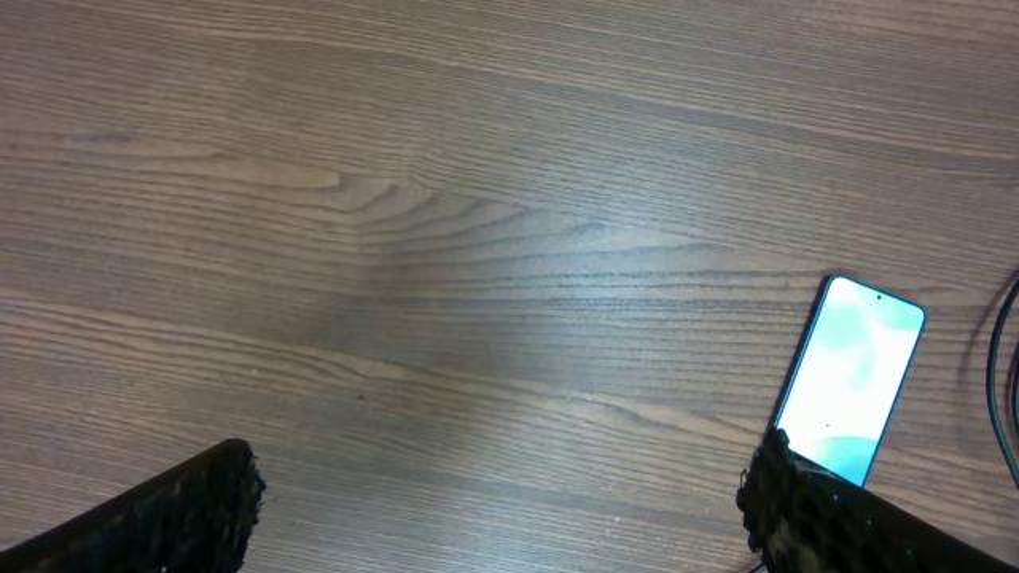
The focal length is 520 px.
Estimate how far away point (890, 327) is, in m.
0.36
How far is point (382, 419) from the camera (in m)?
0.36
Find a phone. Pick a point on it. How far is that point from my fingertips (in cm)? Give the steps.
Where the fingertips would meet: pixel (505, 470), depth ≈ 9.5 cm
Phone: pixel (862, 336), depth ≈ 36.2 cm
Forward = object depth − fingertip depth = 36.2 − 9.5 = 26.7 cm
Right of the fingertips ≈ 24.9 cm
Down from the fingertips ≈ 0.1 cm
Total distance = √(forward² + right² + down²) = √(26.7² + 24.9² + 0.1²) = 36.5 cm
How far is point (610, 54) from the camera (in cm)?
36.6
